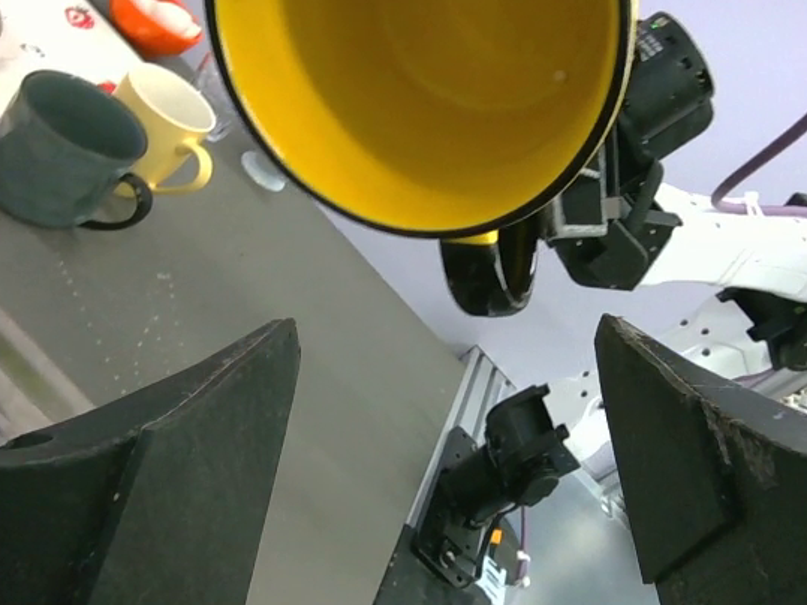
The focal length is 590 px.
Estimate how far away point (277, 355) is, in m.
0.13
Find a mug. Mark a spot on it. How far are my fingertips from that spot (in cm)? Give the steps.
Where the fingertips would meet: at (444, 331), depth ≈ 14.9 cm
Mug: at (68, 143), depth ≈ 40.1 cm
Ahead = object depth − fingertip depth = 40.1 − 14.9 = 25.2 cm
Right of the fingertips ≈ -25.9 cm
Down from the fingertips ≈ -9.7 cm
Straight-line distance = √(ahead² + right² + down²) = √(25.2² + (-25.9)² + (-9.7)²) = 37.4 cm
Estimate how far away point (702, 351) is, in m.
0.51
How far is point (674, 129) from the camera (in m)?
0.32
